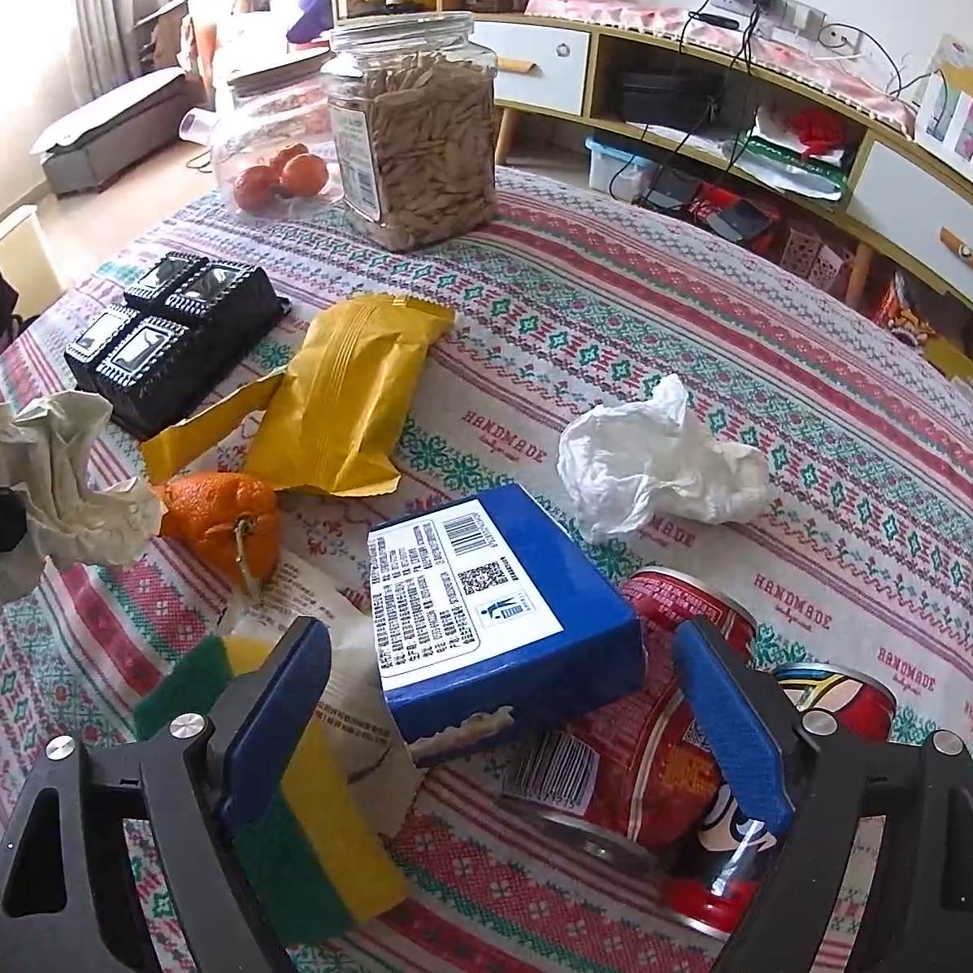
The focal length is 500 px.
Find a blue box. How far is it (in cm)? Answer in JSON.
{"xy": [502, 636], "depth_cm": 10.2}
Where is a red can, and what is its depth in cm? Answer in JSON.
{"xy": [719, 868], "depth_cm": 9.4}
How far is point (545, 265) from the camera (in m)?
0.273
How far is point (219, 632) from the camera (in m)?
0.160
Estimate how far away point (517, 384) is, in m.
0.229
